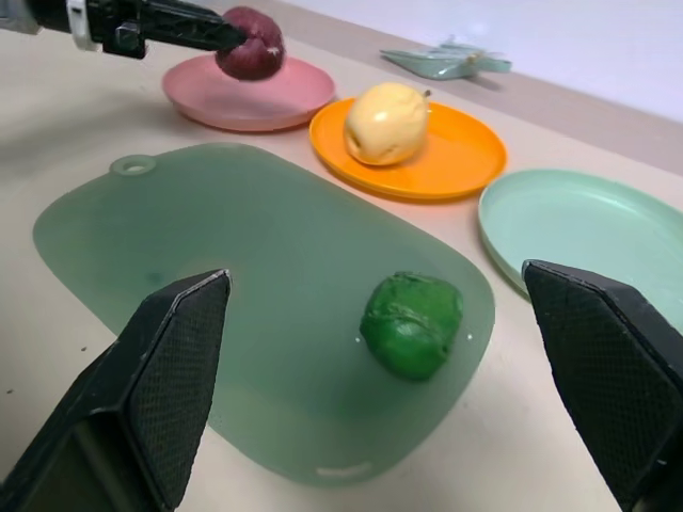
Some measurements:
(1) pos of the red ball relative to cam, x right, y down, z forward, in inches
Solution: (-2.6, -6.2, 13.3)
